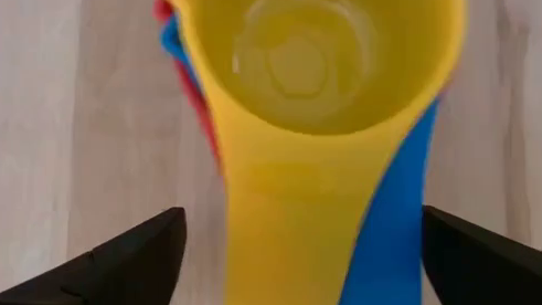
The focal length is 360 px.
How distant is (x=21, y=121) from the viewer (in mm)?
157

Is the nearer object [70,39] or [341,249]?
[341,249]

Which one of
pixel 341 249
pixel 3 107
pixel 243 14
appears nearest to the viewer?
pixel 341 249

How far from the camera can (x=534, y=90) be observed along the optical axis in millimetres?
155

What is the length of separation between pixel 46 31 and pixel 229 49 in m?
0.092

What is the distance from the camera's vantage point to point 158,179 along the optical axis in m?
0.153

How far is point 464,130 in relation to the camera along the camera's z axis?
0.153 m

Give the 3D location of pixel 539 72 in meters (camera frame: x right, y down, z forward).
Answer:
(0.117, -0.035, 0.156)

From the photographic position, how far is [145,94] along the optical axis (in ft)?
0.517

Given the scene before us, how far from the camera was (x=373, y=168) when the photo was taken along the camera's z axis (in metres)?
0.092

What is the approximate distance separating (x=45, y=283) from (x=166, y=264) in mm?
31

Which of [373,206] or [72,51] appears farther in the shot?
[72,51]

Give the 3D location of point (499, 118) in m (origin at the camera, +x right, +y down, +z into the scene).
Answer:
(0.099, -0.014, 0.154)

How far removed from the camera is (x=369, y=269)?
0.096 metres

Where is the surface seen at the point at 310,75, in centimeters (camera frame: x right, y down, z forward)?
(1.6, -3.1, 14.7)

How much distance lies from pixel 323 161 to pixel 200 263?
8.3 centimetres

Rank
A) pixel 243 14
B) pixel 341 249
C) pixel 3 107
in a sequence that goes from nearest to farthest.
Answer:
pixel 341 249 → pixel 243 14 → pixel 3 107

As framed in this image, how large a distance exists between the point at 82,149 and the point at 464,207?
0.543 ft

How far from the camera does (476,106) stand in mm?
155

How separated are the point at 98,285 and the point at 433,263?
0.271ft

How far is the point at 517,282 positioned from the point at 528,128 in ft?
0.367

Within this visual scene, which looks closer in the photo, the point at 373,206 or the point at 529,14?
the point at 373,206

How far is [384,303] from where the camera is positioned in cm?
9.8
